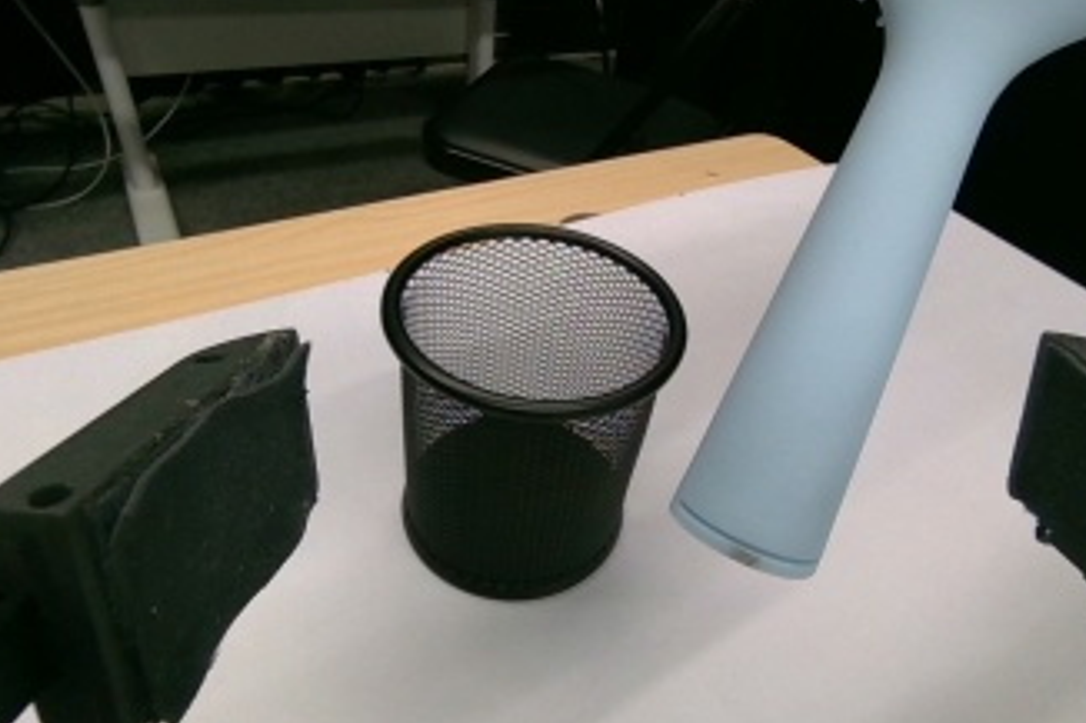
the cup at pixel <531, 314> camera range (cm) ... 27
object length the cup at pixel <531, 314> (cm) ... 13
